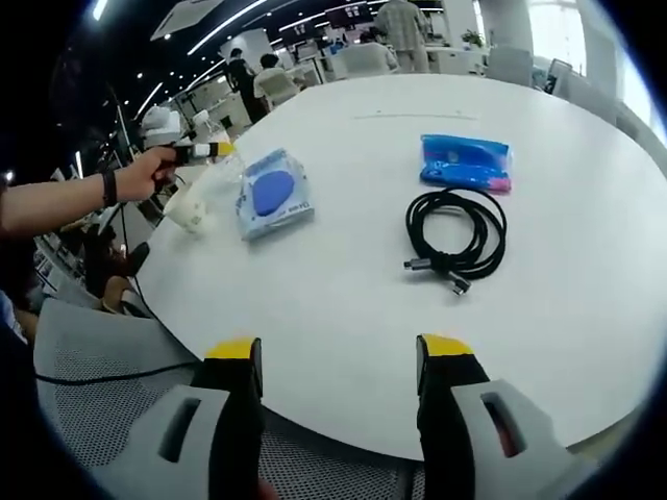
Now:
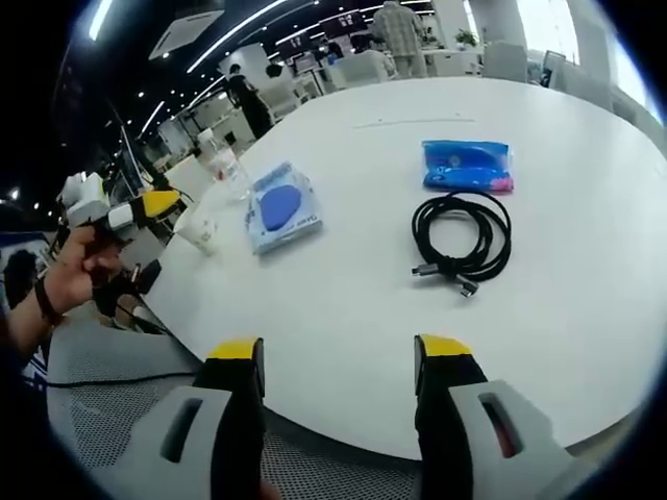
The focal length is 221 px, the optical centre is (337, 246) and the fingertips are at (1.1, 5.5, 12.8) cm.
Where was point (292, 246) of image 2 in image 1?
[283, 233]
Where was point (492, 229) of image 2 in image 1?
[487, 228]
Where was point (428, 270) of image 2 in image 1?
[421, 264]
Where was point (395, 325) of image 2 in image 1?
[389, 321]
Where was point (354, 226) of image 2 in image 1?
[347, 216]
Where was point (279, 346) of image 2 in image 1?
[269, 338]
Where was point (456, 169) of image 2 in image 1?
[454, 165]
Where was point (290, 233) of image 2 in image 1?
[281, 220]
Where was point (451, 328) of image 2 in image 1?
[443, 325]
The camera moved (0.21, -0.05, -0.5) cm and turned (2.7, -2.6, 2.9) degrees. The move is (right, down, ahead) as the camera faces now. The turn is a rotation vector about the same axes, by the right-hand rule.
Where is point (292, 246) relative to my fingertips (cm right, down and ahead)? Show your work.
Match in image 1: (283, 233)
Lens distortion: small
Corrected for the turn = (283, 233) rotated by (-2.7, 2.6, -2.9) degrees = (293, 246)
Parallax in x = 293 - 292 = 1 px, too small to triangulate
Depth ≈ 29.0 cm
Right of the camera = (x - centre x) · depth / focal length = (292 - 337) · 29.0 / 221 = -5.9 cm
Down from the camera = (y - centre y) · depth / focal length = (246 - 246) · 29.0 / 221 = 0.0 cm
Offset = (right, down, depth) - fingertips = (-5.9, 0.0, 29.0) - (1.1, 5.5, 12.8) = (-7.0, -5.5, 16.2) cm
If I closed now, would that point be between the fingertips? no
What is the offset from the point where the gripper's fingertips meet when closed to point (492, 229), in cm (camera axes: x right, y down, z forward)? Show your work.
Match in image 1: (487, 228)
Lens distortion: too large to triangulate
Depth ≈ 19.9 cm
Right of the camera ≈ 17.0 cm
Down from the camera ≈ -1.8 cm
Offset = (right, down, depth) - fingertips = (17.0, -1.8, 19.9) - (1.1, 5.5, 12.8) = (15.9, -7.3, 7.1) cm
If I closed now, would that point be between the fingertips? no
